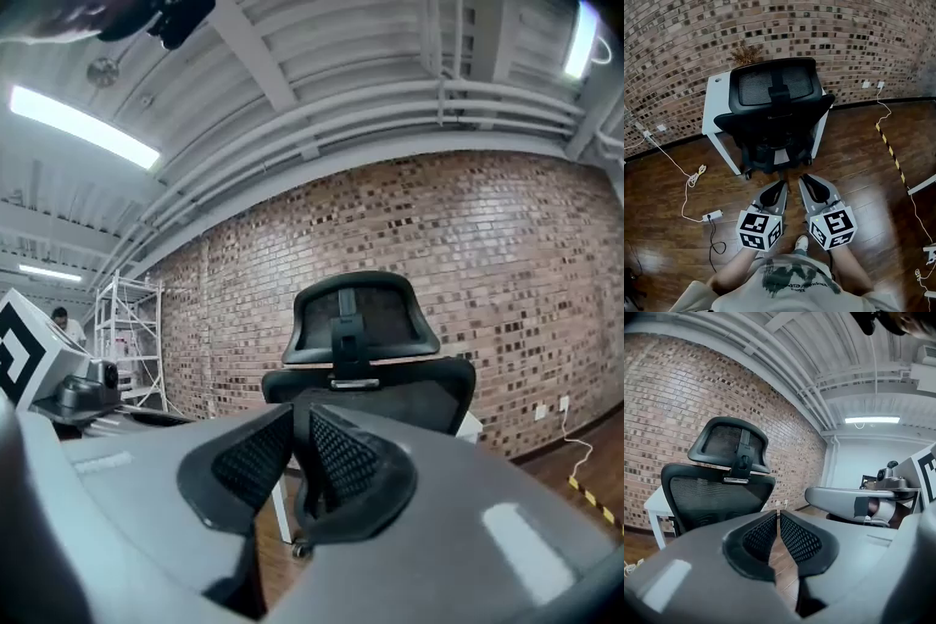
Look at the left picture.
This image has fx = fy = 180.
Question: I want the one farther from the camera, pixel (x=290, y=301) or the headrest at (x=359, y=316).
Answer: pixel (x=290, y=301)

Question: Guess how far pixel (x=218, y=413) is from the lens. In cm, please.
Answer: approximately 143.5cm

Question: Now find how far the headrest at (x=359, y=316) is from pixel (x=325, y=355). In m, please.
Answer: approximately 0.119m

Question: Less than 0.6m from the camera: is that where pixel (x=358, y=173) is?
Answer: nope

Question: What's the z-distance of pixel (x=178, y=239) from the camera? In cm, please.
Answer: approximately 191.9cm

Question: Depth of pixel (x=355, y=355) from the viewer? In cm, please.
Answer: approximately 32.5cm

